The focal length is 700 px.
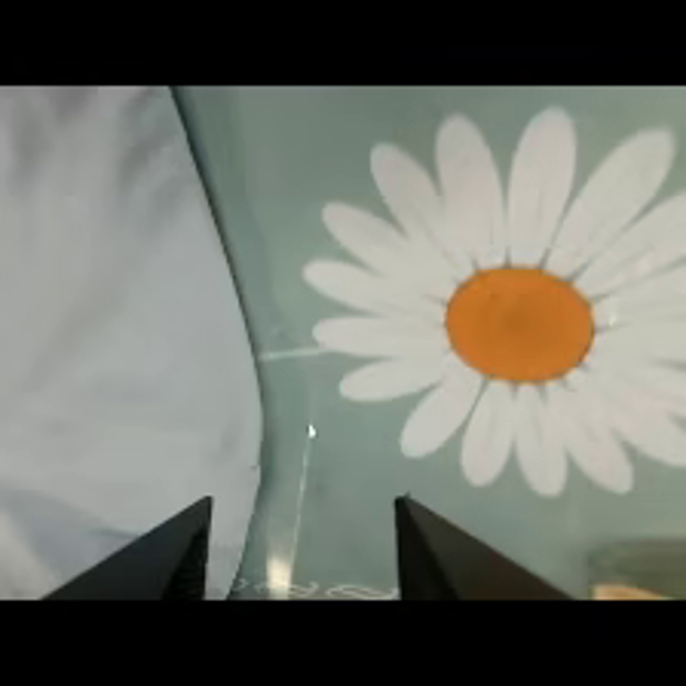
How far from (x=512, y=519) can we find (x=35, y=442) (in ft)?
0.642

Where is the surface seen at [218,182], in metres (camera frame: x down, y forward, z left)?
(-0.059, 0.209, 0.023)

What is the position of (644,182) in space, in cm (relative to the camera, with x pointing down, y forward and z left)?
(-4.8, 16.9, -8.3)

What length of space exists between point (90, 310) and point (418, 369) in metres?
0.120

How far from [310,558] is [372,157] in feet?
0.522

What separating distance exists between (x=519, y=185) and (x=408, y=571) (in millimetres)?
103

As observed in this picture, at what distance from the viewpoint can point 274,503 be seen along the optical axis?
0.270 m

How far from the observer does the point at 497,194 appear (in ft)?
0.598

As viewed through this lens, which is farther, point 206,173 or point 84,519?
point 84,519

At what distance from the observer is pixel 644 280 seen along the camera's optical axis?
18.1 cm

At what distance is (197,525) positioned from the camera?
17.3 centimetres

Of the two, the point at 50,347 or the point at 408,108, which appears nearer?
the point at 408,108

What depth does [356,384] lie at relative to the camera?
22.7 cm

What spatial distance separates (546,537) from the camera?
0.227m

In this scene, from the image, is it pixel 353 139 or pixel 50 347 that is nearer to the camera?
pixel 353 139

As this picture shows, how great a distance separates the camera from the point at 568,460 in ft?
0.689

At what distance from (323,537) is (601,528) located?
99mm

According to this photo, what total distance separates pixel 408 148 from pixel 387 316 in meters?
0.049

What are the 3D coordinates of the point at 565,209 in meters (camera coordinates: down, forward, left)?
(-0.044, 0.179, -0.068)

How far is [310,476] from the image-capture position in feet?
0.833

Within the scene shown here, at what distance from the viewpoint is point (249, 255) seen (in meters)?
0.219
